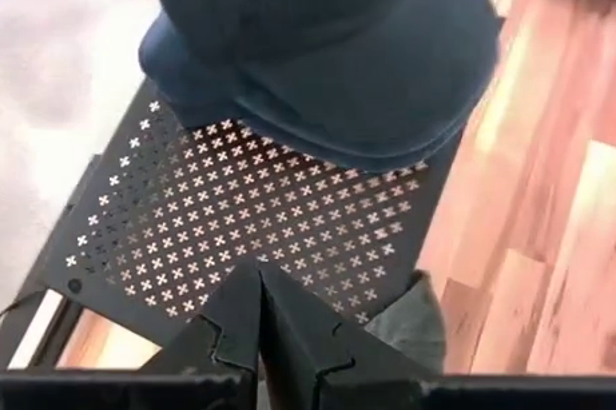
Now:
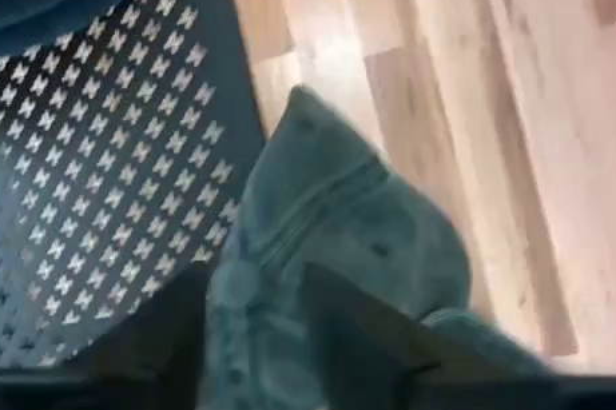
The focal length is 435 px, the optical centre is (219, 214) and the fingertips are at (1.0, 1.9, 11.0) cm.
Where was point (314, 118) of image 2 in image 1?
[431, 303]
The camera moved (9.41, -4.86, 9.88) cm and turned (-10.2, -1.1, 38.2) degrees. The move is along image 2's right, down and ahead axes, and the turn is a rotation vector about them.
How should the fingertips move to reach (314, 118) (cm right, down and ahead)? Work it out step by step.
Same point in image 1: (431, 303)
Lens distortion: small
Corrected for the turn = (431, 303) rotated by (10.2, 1.1, -38.2) degrees = (428, 76)
Shift in x = 428 - 314 = 114 px
Pixels from centre = 428 - 219 = 209 px
Depth = (focal length * move right - pixels from centre * move ahead) / shift = (435 * 9.41 - 209 * 9.88) / 114 = (4093.35 - 2064.92) / 114 = 2028.43 / 114 = 17.8 cm
Right of the camera = (x - centre x) * depth / focal length = (314 - 219) * 17.8 / 435 = 3.9 cm
Down from the camera = (y - centre y) * depth / focal length = (118 - 214) * 17.8 / 435 = -3.9 cm
Offset = (right, down, depth) - fingertips = (3.9, -3.9, 17.8) - (1.0, 1.9, 11.0) = (2.9, -5.8, 6.8) cm
Between the fingers? no
